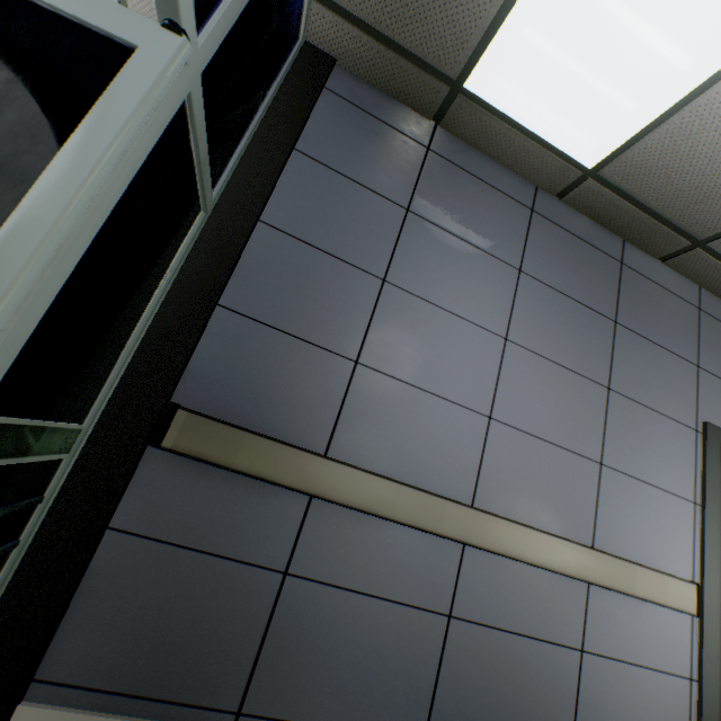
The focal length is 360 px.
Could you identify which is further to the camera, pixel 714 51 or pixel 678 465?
pixel 678 465

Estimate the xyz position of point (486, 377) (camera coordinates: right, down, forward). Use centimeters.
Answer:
(71, 10, 203)

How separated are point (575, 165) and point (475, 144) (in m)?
0.63

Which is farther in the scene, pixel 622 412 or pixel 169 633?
pixel 622 412

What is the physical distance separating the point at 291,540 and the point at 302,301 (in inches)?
42.7

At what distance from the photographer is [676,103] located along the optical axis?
71.8 inches

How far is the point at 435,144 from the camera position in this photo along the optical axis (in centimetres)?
227

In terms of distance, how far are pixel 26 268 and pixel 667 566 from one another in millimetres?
3228

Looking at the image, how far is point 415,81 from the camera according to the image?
6.89 ft

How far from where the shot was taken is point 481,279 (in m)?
2.16

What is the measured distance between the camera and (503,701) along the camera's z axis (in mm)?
1690

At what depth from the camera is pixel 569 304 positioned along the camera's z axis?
2354 mm

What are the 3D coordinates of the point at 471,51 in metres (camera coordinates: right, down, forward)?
(0.58, -1.61, 1.88)

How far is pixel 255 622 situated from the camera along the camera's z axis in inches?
56.7

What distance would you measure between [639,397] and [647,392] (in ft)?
0.29

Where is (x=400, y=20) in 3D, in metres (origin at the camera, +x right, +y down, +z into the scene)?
(0.21, -1.75, 1.85)

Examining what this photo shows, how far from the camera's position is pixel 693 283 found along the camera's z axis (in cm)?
283

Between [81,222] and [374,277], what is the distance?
132cm

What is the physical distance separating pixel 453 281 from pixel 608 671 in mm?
2246

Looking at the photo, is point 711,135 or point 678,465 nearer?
point 711,135

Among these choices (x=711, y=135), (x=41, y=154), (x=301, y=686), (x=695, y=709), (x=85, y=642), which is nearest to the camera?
(x=41, y=154)

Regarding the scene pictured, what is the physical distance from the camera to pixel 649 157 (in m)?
2.09

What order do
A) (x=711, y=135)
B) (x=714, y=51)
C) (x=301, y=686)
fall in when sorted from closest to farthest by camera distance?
(x=301, y=686)
(x=714, y=51)
(x=711, y=135)
